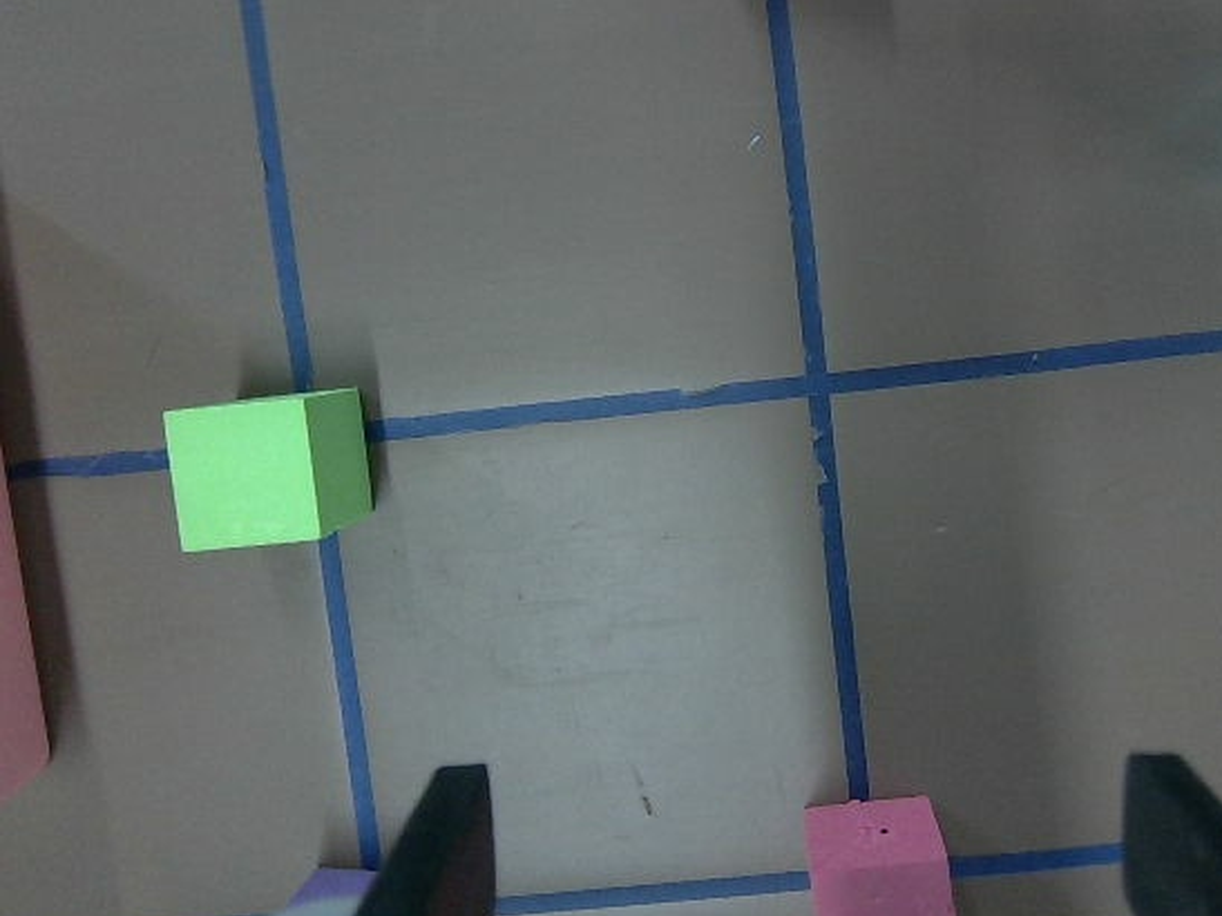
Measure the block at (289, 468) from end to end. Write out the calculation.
True span ≈ 8.0 cm
Opposite edges: (173, 481), (366, 460)
Span in pixels = √((366 − 173)² + (481 − 460)²) = 194 px
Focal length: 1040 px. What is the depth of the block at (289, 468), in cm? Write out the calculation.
Distance from the camera = focal length × true span ÷ span in pixels = 1040 × 8.0 ÷ 194 = 42.9 cm
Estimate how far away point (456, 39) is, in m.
0.473
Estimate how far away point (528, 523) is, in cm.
49.0
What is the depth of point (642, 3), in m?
0.469
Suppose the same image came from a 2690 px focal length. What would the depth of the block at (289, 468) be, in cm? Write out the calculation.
Distance from the camera = focal length × true span ÷ span in pixels = 2690 × 8.0 ÷ 194 = 110.9 cm
